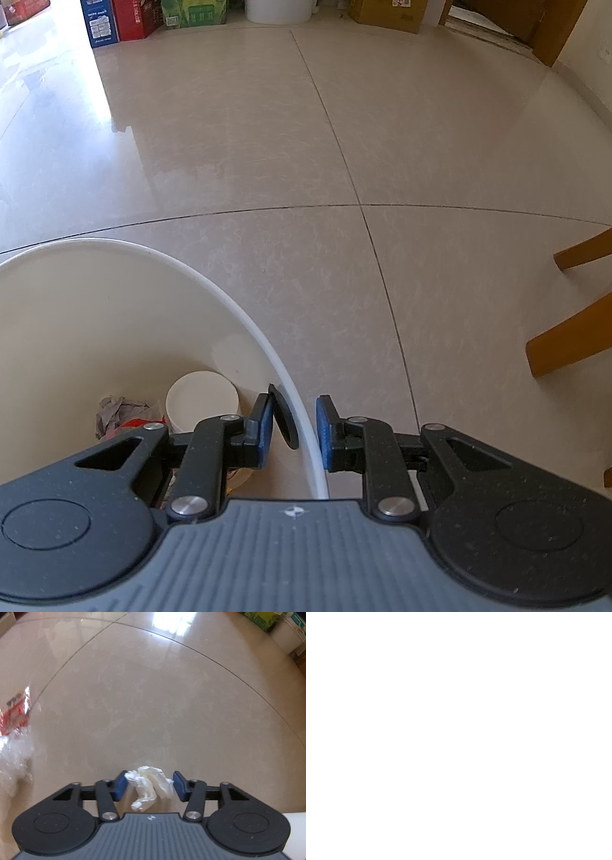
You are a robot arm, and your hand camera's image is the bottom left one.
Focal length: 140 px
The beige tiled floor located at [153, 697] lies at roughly 0.19 metres from the camera.
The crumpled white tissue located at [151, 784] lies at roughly 0.13 metres from the camera.
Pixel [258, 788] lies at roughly 0.20 metres from the camera.
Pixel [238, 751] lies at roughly 0.20 metres from the camera.
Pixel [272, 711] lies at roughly 0.27 metres from the camera.
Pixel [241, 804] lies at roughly 0.06 metres from the camera.
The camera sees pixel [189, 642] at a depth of 0.25 metres.
